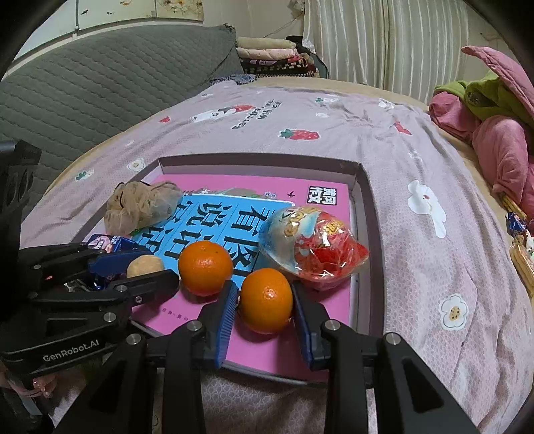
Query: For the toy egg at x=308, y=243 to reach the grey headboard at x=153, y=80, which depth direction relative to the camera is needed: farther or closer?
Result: farther
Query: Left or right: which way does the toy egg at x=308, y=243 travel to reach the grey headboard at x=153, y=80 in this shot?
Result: left
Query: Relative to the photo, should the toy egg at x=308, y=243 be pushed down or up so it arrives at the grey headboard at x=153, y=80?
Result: up
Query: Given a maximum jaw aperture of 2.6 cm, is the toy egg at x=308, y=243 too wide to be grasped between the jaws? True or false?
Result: true
